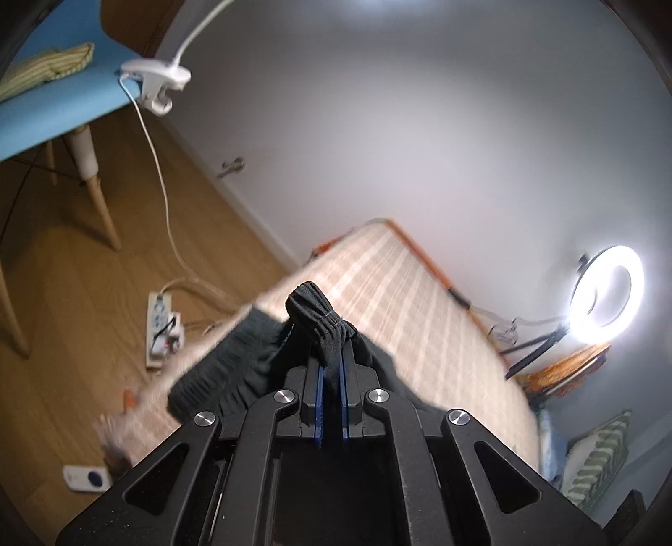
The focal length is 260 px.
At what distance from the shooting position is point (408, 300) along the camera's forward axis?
0.384 m

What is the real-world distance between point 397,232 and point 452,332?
24.4 cm

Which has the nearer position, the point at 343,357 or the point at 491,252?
the point at 343,357

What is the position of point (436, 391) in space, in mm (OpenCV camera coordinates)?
(134, 145, 287)

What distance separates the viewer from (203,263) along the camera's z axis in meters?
0.604

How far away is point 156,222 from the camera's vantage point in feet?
1.863

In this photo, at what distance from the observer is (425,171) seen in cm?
49.6

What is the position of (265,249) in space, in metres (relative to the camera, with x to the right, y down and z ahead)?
(-0.200, -0.085, 0.771)

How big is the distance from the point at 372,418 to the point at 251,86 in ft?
2.692

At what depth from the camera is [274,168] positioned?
2.187 ft

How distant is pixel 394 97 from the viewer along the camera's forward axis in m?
0.452

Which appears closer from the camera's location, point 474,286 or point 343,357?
point 343,357

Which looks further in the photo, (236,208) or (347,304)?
(236,208)

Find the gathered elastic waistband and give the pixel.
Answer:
(326,324)

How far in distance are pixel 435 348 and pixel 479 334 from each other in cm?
24.0

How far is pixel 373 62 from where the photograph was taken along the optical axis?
42.9 cm

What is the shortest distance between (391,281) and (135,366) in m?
0.489

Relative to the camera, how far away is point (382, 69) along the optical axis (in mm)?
429
